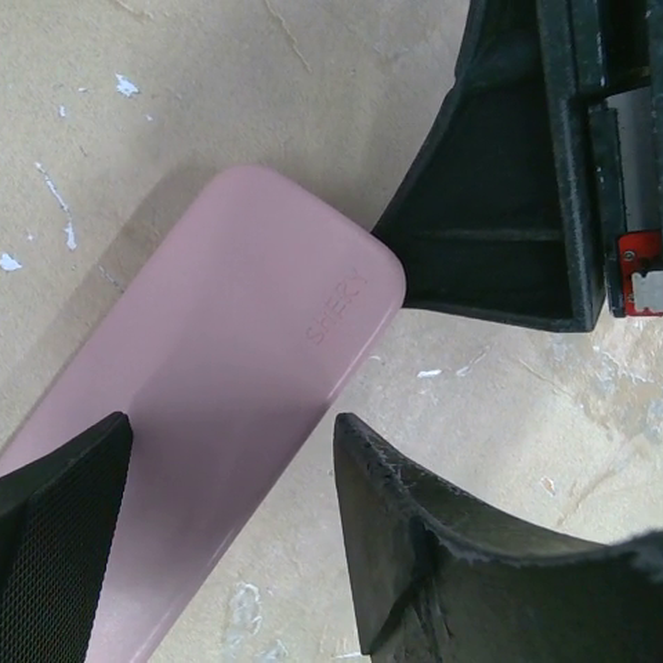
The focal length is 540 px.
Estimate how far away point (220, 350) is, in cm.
15.3
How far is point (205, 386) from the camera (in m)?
0.153
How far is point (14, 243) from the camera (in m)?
0.178
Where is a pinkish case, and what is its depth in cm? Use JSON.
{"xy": [247, 321], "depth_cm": 15.4}
